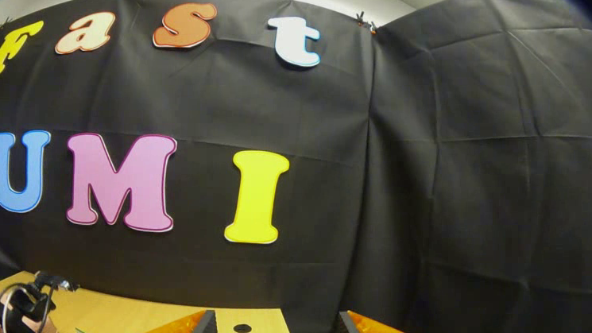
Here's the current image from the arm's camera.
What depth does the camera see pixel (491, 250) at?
around 0.441 metres

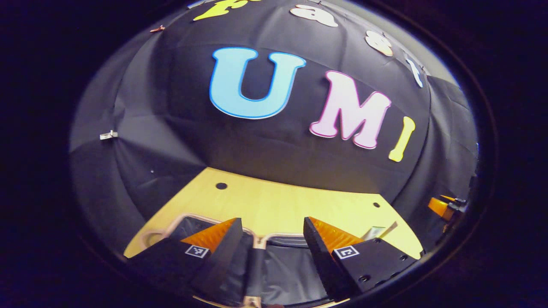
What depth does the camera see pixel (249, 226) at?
around 0.382 metres

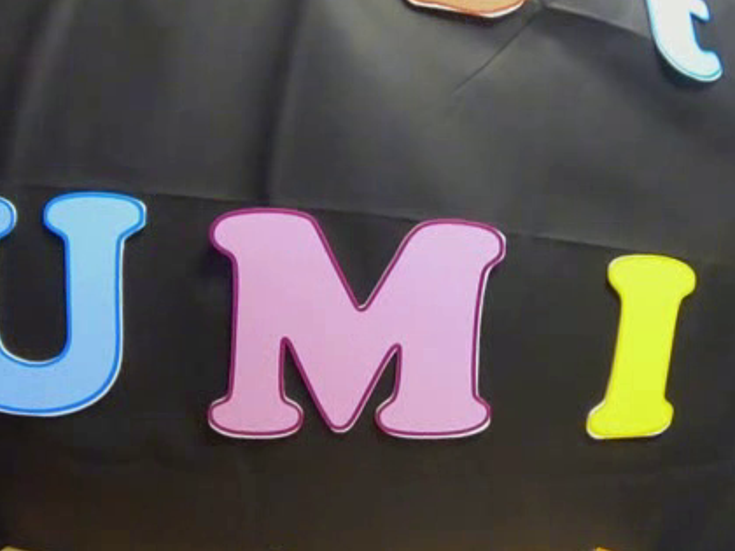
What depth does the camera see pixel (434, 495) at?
around 0.704 metres

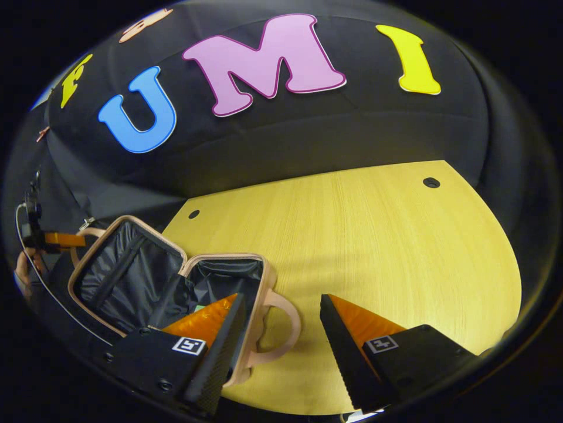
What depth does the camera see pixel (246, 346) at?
around 0.209 metres

